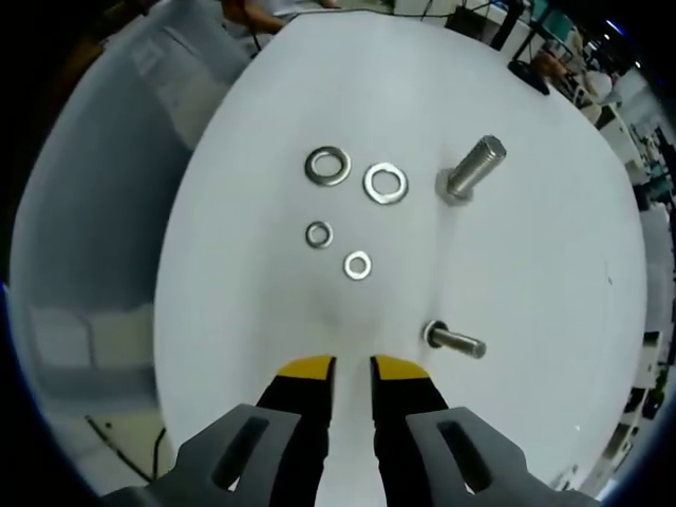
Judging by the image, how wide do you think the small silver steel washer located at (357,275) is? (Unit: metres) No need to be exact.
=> 0.02 m
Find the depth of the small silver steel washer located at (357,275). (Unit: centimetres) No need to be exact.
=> 15 cm
